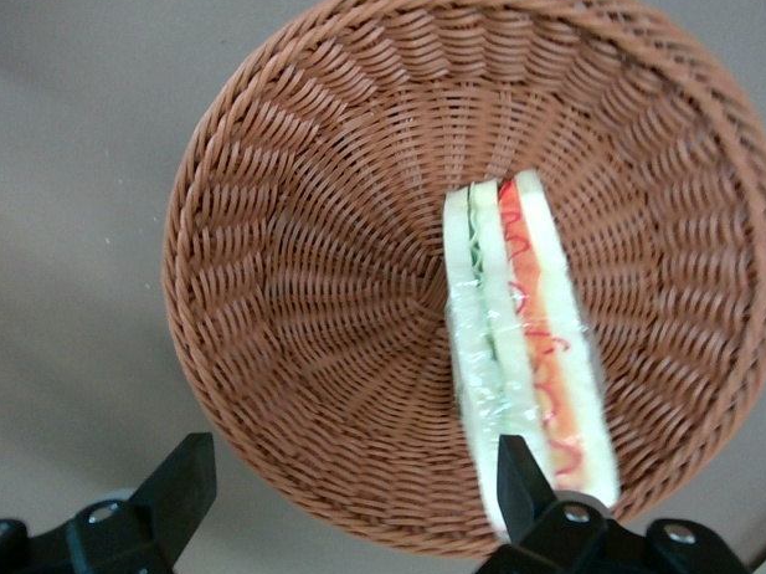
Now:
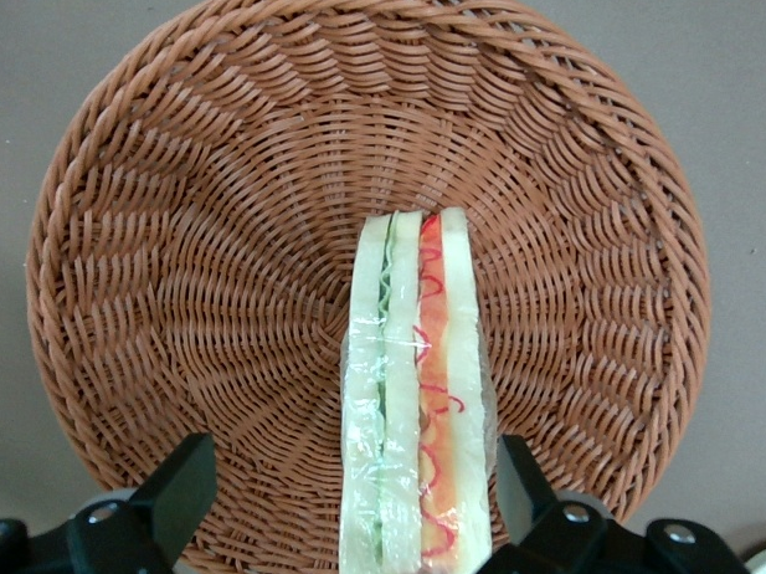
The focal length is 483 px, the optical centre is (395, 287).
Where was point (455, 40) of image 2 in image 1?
[510, 17]
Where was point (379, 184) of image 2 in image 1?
[451, 161]
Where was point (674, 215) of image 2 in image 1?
[743, 141]
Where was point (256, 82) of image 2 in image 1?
[330, 89]
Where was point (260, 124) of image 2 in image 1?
[335, 126]
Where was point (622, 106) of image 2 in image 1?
[679, 47]
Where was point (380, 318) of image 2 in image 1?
[477, 280]
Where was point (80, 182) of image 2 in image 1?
[198, 203]
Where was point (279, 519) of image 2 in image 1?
[401, 479]
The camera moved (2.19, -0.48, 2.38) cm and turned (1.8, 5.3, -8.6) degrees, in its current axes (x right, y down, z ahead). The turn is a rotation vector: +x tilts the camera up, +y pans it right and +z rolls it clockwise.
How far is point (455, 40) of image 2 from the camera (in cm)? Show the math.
In image 1: (510, 17)
Lens distortion: small
Corrected for the turn = (510, 17) rotated by (-1.8, -5.3, 8.6) degrees = (499, 58)
Parallax in x = 499 - 455 = 44 px
Pixels from centre = 499 - 395 = 104 px
Depth = (focal length * move right - pixels from centre * move ahead) / parallax = (483 * 2.19 - 104 * 2.38) / 44 = (1057.77 - 247.52) / 44 = 810.25 / 44 = 18.4 cm
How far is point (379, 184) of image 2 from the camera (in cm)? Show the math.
In image 1: (451, 161)
Lens distortion: small
Corrected for the turn = (451, 161) rotated by (-1.8, -5.3, 8.6) degrees = (423, 184)
Parallax in x = 423 - 379 = 44 px
Pixels from centre = 423 - 395 = 28 px
Depth = (focal length * move right - pixels from centre * move ahead) / parallax = (483 * 2.19 - 28 * 2.38) / 44 = (1057.77 - 66.64) / 44 = 991.13 / 44 = 22.5 cm
